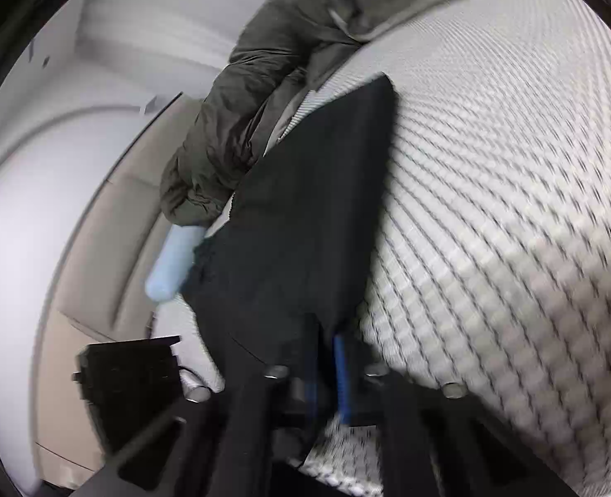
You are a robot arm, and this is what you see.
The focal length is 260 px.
- Is the spot at pixel (240,395) more distant from the camera than 20cm? (Y/N)
- N
- How far is the spot at pixel (161,161) from me, looking through this camera? Answer in a sentence.
- Measured from the camera, the spot at pixel (161,161) is 146.5cm away.
- From where this photo was taken, how far away is the spot at pixel (187,184)? Answer in a sentence.
- The depth of the spot at pixel (187,184) is 93.3cm.
- What's the depth to the spot at pixel (125,148)? Answer in a sentence.
- The range from the camera to the spot at pixel (125,148) is 139.1cm.
- Calculate the distance from the spot at pixel (187,184) to the spot at pixel (199,154). Answer in a sentence.
- The spot at pixel (187,184) and the spot at pixel (199,154) are 22.8cm apart.
